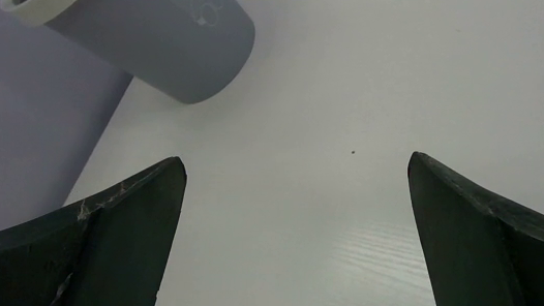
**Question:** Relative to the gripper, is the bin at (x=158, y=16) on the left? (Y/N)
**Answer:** Y.

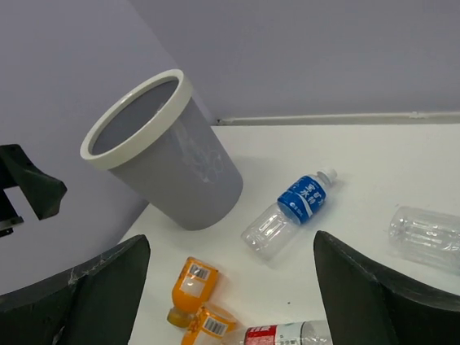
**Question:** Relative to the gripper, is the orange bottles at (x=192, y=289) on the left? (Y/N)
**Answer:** Y.

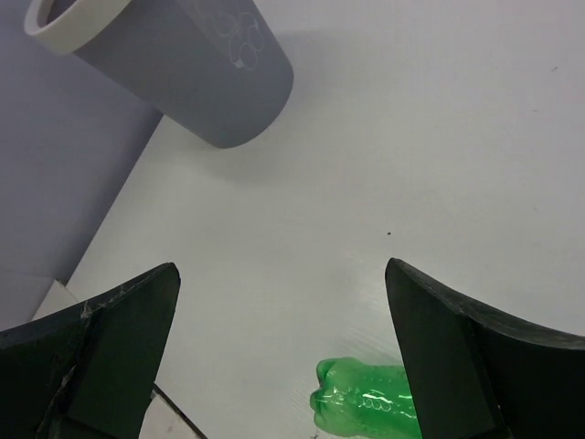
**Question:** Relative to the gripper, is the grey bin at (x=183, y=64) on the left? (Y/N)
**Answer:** Y.

